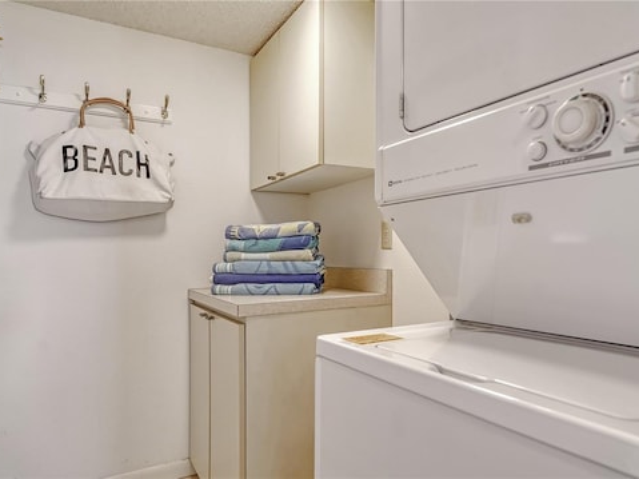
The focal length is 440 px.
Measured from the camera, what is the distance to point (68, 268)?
2045 mm

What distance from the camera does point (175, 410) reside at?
2.21 m

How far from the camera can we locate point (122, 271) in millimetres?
2127

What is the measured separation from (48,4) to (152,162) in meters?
0.79

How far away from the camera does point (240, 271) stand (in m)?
1.89

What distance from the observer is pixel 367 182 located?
6.49 feet

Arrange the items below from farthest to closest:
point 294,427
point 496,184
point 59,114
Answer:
point 59,114, point 294,427, point 496,184

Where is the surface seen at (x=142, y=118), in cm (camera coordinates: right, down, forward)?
(-85, -59, 217)

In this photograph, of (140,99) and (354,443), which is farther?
(140,99)

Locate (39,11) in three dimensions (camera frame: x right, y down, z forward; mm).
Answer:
(-1227, -1003, 2002)

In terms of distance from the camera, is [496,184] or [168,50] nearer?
[496,184]

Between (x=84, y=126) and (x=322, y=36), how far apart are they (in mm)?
1135

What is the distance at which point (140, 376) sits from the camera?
7.05ft

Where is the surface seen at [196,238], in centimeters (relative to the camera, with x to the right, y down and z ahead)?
(-62, -1, 228)

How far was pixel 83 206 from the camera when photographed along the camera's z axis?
196 cm

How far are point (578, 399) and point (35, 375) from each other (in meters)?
2.18

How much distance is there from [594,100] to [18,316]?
7.32 ft

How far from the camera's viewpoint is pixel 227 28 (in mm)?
2105

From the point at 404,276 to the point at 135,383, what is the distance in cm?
139

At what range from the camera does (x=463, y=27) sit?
2.59 ft

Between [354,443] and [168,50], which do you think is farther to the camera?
[168,50]

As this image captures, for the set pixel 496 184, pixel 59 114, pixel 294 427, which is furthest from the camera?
pixel 59 114

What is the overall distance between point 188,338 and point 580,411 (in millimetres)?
2033
